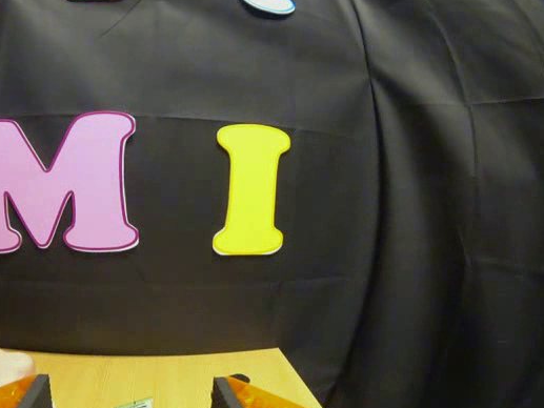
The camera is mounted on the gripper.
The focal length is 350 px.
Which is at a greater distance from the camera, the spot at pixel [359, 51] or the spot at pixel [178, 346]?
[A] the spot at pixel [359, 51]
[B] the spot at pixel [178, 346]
A
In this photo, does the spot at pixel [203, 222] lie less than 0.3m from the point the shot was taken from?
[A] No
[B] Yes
A
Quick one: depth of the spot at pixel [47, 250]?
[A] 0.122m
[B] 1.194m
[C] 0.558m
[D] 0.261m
C
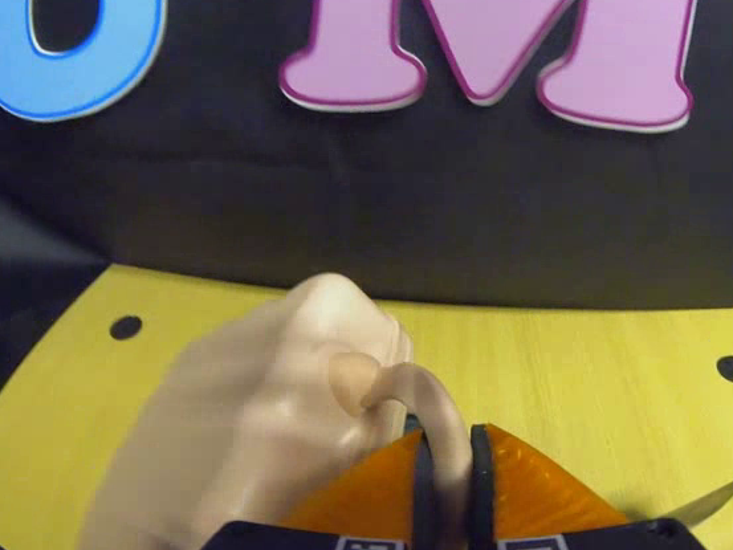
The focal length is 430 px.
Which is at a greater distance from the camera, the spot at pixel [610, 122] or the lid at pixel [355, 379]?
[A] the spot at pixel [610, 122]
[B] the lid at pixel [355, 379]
A
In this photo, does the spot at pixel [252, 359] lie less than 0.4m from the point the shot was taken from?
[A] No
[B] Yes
B
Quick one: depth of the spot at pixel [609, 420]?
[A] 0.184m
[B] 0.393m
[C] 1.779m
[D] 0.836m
B
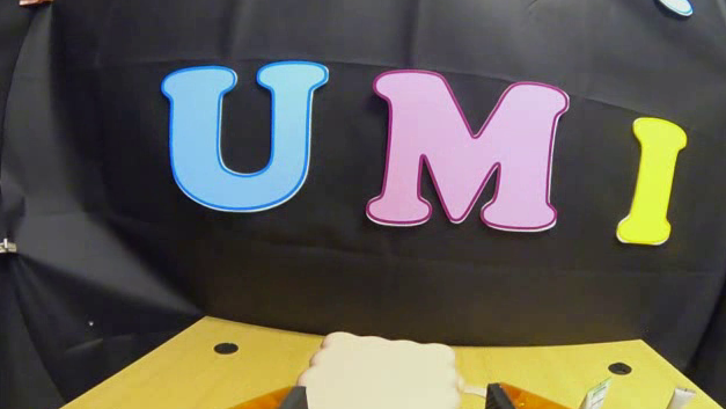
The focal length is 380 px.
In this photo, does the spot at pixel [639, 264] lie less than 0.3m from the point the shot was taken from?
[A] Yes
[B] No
B
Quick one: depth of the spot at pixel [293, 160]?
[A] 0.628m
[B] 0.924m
A
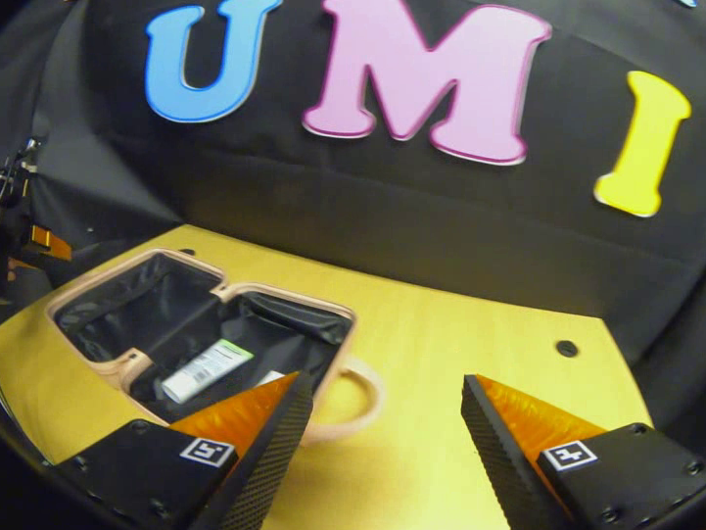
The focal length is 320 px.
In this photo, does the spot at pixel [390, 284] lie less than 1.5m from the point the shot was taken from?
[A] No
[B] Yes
B
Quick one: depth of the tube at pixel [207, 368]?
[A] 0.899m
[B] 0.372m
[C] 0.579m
B
